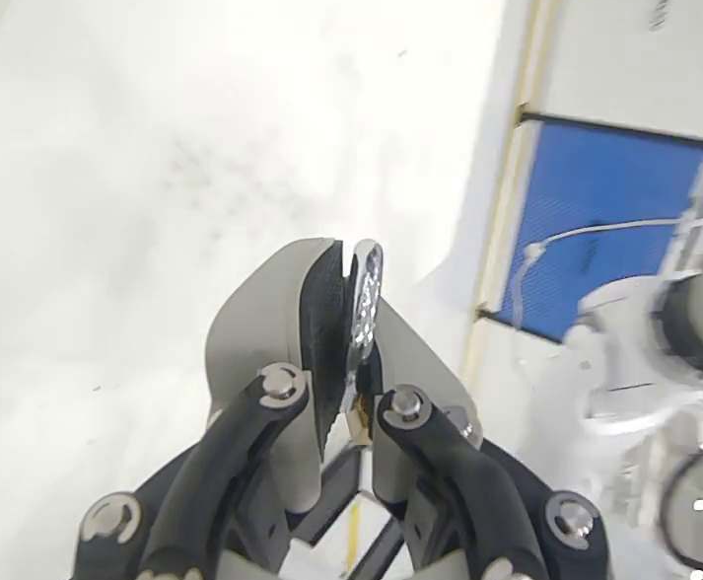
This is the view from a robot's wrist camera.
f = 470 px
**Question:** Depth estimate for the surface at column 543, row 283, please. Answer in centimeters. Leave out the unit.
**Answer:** 346.6

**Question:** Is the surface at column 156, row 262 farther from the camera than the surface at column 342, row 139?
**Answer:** no

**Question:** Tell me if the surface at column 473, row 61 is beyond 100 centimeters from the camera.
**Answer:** no

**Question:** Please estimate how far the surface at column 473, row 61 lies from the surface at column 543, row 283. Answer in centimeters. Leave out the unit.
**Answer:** 321.7

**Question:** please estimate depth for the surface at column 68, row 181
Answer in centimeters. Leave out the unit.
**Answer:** 20.3

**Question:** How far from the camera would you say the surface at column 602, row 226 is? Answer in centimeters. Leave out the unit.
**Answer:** 305.2

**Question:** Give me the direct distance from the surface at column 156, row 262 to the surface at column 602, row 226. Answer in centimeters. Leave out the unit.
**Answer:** 332.5

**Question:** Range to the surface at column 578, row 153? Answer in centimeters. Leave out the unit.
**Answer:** 296.0

